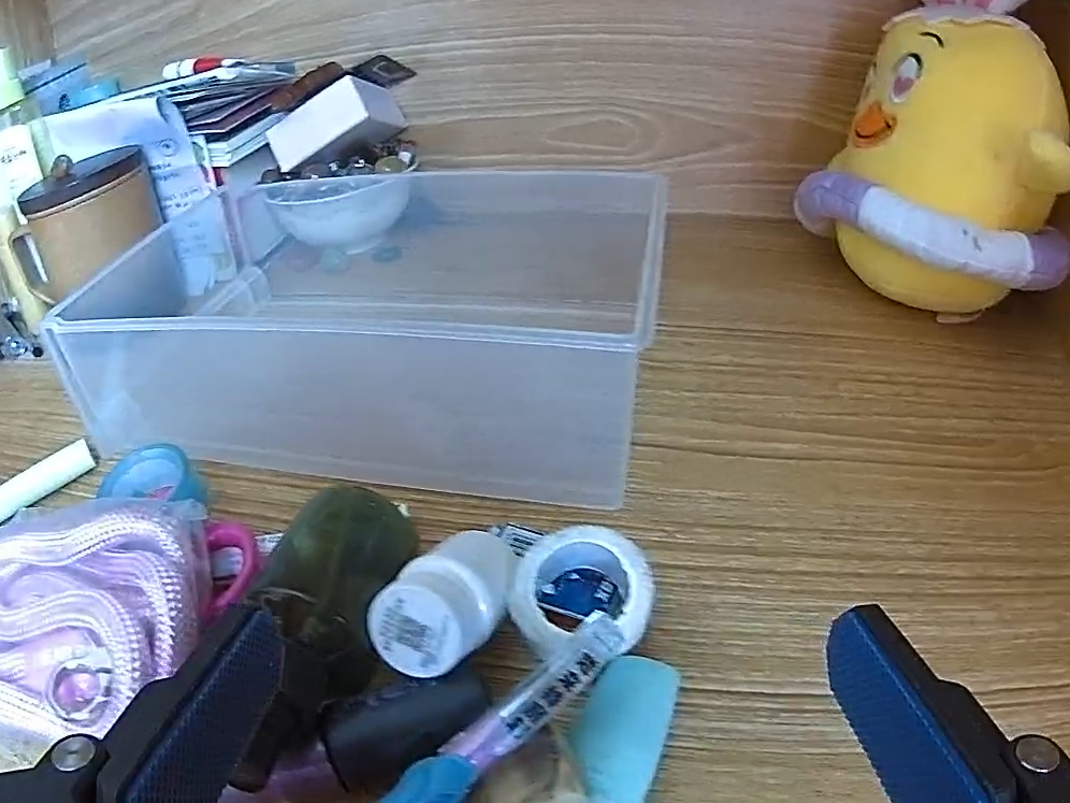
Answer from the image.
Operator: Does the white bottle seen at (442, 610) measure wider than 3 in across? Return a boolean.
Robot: False
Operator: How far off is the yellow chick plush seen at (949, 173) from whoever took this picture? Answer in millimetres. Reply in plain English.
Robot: The range from the camera to the yellow chick plush seen at (949, 173) is 256 mm.
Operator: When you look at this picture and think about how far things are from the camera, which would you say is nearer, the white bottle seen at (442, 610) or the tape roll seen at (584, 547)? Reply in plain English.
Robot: The white bottle seen at (442, 610) and the tape roll seen at (584, 547) differ in depth, and the closer of them is the white bottle.
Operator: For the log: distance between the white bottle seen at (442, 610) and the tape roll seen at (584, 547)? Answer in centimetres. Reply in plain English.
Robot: The real-world distance between the white bottle seen at (442, 610) and the tape roll seen at (584, 547) is approximately 4.7 cm.
